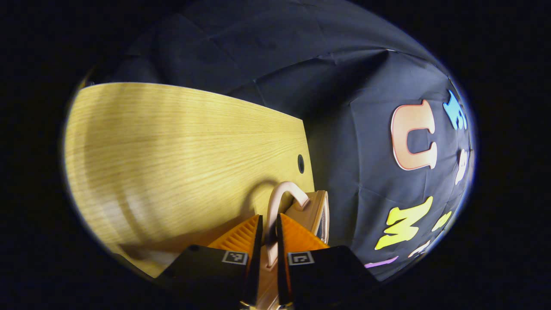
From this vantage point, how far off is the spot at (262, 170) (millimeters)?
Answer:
about 165 mm
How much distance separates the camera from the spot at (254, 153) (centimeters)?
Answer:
about 15.3 cm
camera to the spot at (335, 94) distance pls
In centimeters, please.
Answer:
about 37.5 cm
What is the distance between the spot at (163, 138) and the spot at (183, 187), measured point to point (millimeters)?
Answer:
about 37 mm
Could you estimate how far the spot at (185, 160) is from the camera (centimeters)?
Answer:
about 7.5 cm
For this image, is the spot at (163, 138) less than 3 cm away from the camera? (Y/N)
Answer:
N
